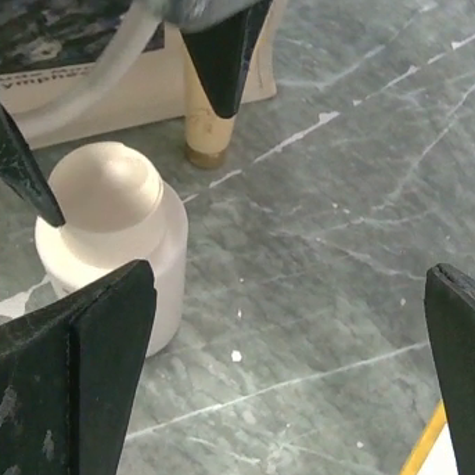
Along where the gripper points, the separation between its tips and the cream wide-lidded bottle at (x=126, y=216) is 6.0 centimetres.
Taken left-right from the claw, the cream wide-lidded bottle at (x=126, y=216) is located 7.5 centimetres to the left.
